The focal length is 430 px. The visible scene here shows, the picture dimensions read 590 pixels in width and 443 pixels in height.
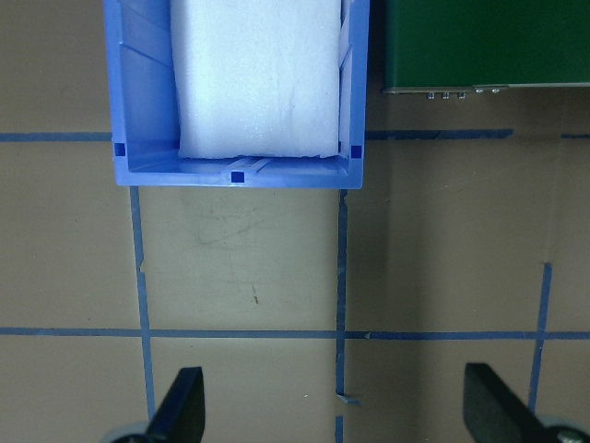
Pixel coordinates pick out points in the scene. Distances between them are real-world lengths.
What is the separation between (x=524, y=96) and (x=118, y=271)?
19.70 inches

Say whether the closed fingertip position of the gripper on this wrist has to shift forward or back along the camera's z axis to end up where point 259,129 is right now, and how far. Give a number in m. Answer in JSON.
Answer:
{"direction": "forward", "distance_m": 0.280}

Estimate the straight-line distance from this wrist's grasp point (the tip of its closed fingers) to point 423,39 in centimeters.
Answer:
32.9

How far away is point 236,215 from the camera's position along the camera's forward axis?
0.494m

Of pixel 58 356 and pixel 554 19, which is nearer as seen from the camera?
pixel 554 19

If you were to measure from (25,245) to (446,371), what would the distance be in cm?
53.2

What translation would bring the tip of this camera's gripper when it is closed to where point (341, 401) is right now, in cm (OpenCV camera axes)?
(4.3, 16.8, 38.0)

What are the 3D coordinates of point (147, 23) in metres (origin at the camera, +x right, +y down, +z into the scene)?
(-0.131, -0.175, 0.375)

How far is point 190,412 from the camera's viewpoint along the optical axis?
129mm

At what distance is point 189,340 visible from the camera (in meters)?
0.528

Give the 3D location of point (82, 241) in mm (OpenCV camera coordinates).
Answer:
(-254, 21, 506)

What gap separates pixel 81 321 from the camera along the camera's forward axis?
20.75 inches

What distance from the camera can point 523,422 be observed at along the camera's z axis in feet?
0.362

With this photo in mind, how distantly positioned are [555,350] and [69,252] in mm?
598

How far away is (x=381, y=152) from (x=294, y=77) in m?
0.126

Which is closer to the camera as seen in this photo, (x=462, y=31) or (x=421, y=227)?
(x=462, y=31)

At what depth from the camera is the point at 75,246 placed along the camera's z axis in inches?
19.98

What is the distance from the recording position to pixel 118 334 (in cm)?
53.0

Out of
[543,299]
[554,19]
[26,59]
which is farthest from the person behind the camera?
[543,299]

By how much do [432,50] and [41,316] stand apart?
1.750 feet

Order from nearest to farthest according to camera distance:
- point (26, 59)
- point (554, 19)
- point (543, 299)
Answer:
point (554, 19) → point (26, 59) → point (543, 299)

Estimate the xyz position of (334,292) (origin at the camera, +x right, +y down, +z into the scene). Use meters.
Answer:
(0.044, 0.082, 0.510)

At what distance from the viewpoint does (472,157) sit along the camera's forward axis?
0.474m

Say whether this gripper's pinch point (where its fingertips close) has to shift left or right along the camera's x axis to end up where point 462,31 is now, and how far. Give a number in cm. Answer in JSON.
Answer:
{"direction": "right", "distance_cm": 13.4}

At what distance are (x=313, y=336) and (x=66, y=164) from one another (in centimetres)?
35.1

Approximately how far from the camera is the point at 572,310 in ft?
1.666
